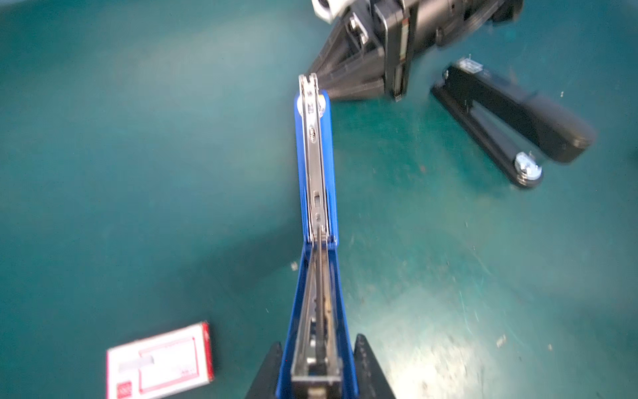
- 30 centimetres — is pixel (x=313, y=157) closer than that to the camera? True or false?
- true
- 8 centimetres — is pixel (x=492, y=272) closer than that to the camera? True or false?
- false
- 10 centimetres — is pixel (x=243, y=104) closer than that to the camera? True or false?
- false
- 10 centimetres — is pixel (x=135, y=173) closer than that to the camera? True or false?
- false
